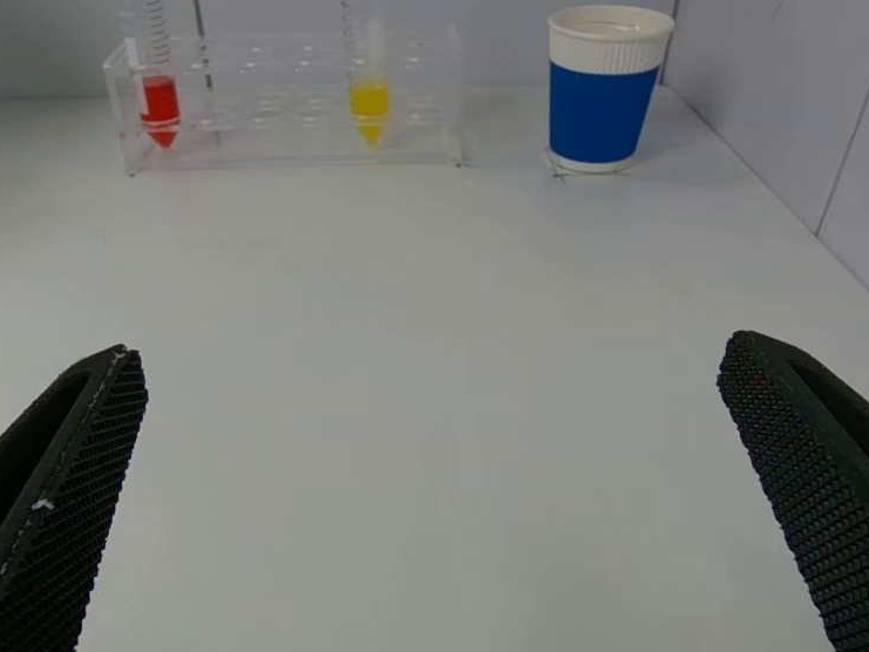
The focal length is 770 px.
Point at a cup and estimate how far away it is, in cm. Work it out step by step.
Position in the image: (610, 40)
Opposite edges: (550, 89), (652, 89)
Size in pixels = 652 − 550 = 102 px
Actual size ≈ 6.3 cm
Depth = focal length × actual size ÷ size in pixels = 770 × 6.3 ÷ 102 = 47.6 cm
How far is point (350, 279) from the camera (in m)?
0.42
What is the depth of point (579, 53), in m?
0.46
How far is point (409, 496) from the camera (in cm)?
29.1
